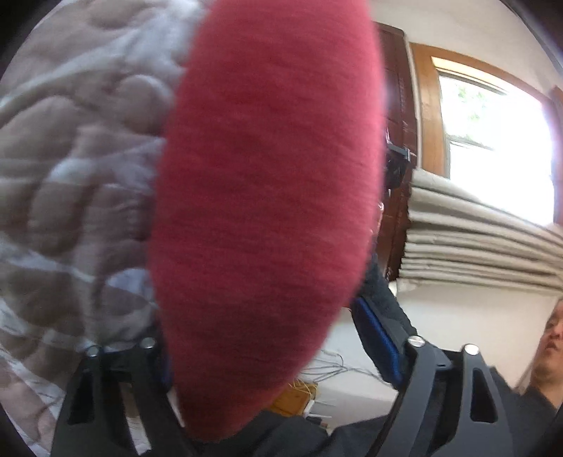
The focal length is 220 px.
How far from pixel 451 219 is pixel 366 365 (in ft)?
3.702

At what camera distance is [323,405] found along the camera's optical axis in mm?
1373

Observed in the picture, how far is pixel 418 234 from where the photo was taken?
881 millimetres

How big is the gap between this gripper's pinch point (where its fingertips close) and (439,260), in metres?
1.050

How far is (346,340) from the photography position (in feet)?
4.311

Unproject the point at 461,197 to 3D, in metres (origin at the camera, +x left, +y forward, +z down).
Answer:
(-0.841, 0.738, -0.198)

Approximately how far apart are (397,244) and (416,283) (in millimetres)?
223

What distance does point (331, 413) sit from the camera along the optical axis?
1317mm

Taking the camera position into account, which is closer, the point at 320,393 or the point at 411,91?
the point at 411,91

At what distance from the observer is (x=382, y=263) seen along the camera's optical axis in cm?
100.0

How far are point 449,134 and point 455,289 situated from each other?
880 millimetres

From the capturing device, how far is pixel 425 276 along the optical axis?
2.872ft

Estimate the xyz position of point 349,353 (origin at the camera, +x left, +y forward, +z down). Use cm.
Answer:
(-47.7, 131.8, 80.2)

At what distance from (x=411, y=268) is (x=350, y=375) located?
3.235ft

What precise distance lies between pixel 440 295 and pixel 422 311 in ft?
0.435

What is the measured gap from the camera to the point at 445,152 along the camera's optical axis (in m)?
0.872

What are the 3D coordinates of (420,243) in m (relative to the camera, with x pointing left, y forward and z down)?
(-0.660, 0.877, 0.016)

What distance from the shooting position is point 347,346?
1319mm

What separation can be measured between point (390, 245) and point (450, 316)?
56.0 centimetres

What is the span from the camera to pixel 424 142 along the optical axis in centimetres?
89.6

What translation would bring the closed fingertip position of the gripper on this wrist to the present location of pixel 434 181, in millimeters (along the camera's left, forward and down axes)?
(-693, 651, -299)

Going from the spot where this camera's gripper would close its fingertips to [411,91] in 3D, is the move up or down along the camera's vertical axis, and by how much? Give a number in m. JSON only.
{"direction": "up", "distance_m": 0.852}

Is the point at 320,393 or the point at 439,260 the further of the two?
the point at 320,393
